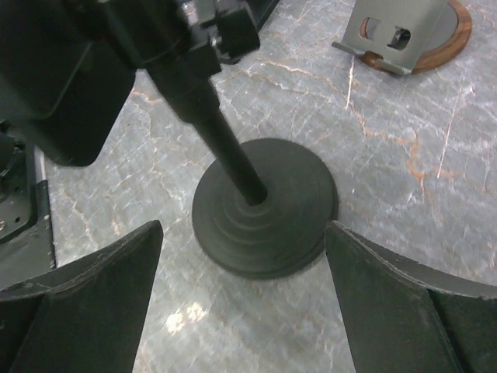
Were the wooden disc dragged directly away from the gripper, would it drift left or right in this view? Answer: right
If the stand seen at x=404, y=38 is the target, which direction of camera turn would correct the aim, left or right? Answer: right
